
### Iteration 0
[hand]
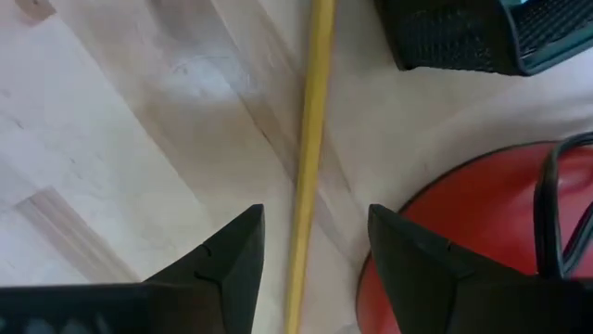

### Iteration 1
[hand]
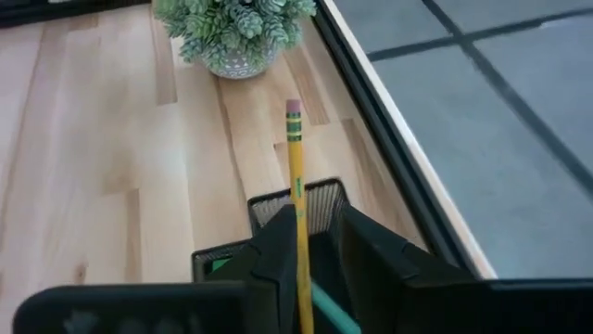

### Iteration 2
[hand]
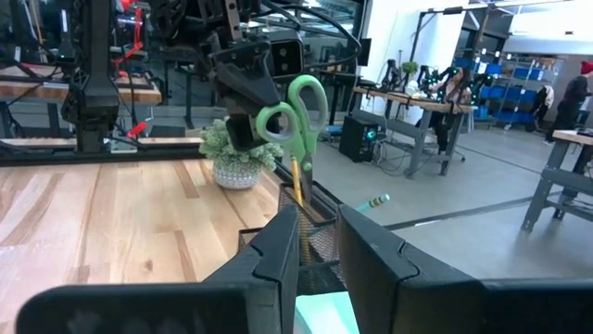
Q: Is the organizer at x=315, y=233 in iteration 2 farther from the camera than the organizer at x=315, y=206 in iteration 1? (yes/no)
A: yes
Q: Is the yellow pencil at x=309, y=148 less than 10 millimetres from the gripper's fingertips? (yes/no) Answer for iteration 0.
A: no
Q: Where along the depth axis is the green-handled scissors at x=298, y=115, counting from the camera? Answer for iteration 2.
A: ~285 millimetres
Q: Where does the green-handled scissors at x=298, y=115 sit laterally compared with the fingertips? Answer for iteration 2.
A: 8 millimetres to the left
